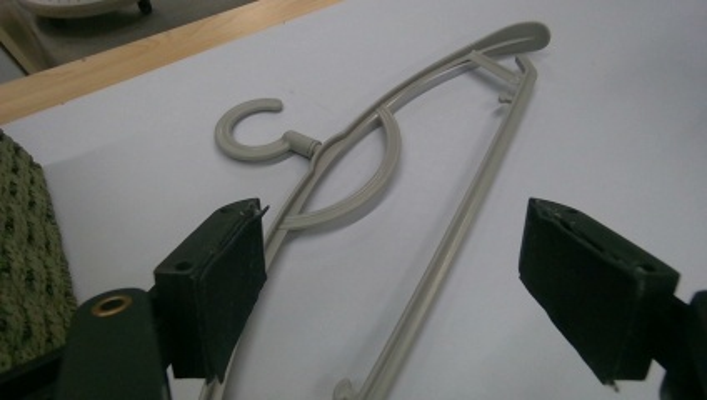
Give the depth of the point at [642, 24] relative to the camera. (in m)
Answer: approximately 0.351 m
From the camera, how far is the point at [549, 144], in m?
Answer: approximately 0.257 m
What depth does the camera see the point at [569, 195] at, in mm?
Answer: approximately 230 mm
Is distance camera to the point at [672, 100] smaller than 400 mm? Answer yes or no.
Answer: yes
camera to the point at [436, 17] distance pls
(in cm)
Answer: approximately 36.0 cm
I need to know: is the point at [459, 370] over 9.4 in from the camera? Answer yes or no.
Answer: no
